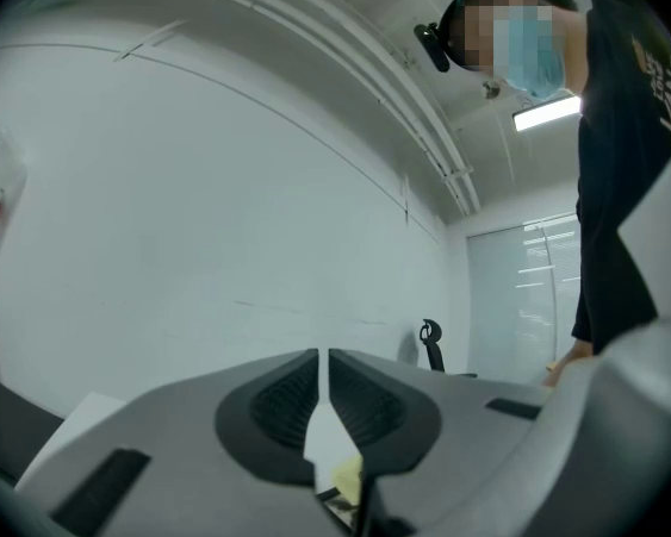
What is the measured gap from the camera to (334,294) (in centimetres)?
95.4

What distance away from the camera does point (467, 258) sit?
7.413ft

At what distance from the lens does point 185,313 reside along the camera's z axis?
505 millimetres

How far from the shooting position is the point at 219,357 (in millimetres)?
559

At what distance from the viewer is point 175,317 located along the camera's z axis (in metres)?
0.482

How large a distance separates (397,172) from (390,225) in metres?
0.788

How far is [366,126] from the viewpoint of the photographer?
1.525m

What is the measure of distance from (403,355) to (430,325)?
0.328m

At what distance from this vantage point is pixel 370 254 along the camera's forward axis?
1.202 metres

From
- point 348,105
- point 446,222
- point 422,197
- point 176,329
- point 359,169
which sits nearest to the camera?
point 176,329

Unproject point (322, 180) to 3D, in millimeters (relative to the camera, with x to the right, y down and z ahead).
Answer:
(-76, -531, 1006)

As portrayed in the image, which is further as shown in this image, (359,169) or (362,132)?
(362,132)

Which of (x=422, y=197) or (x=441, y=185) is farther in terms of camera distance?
(x=441, y=185)

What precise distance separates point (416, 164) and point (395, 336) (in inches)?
92.06

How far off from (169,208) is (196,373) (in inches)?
24.09

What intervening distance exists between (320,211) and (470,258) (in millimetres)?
2382

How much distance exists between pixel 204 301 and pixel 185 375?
281 mm

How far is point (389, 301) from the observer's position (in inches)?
50.31

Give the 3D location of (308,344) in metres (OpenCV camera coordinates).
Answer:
(-0.127, 0.363, 0.811)

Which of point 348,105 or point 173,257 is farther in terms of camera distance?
point 348,105

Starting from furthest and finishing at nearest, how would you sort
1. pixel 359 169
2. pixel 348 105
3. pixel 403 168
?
pixel 403 168, pixel 348 105, pixel 359 169

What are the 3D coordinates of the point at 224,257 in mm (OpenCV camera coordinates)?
(-428, -39, 623)

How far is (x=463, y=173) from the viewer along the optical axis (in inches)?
64.39
